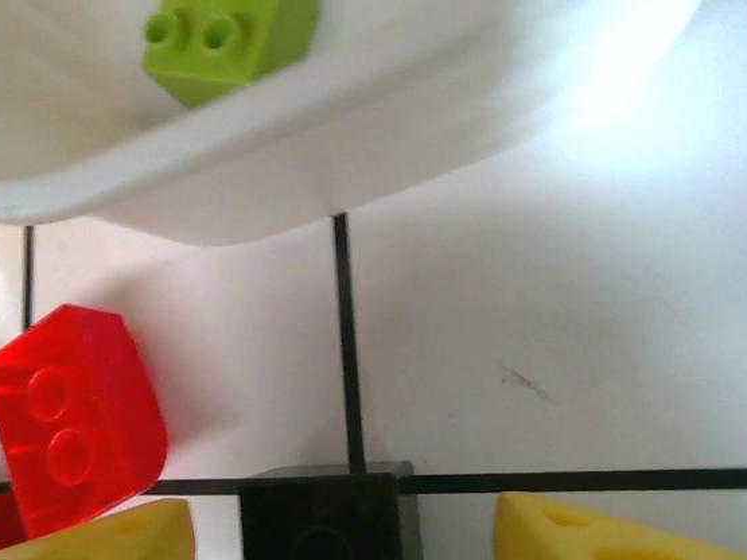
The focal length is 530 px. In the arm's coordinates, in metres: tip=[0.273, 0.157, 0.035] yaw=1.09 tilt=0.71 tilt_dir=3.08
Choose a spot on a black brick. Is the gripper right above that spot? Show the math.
Black brick: pixel (327, 552)
Going straight down, the gripper lands at: (341, 525)
Offset right in the image ≈ -0.003 m
Offset up in the image ≈ -0.005 m
Image right, in the arm's axes = (cos(yaw), sin(yaw)) = (cos(1.09), sin(1.09)) = (0.462, 0.887)
Image up, in the arm's axes = (-sin(yaw), cos(yaw)) = (-0.887, 0.462)
Move = offset right × image right + offset up × image up = -0.003 × (0.462, 0.887) + (-0.005) × (-0.887, 0.462) = (0.003, -0.005) m
Goal = tip + move = (0.273, 0.157) + (0.003, -0.005) = (0.276, 0.152) m
Length of the move = √(0.003² + (-0.005)²) = 0.006 m
Lined up (within 0.02 m)? 0.006 < 0.02, so yes
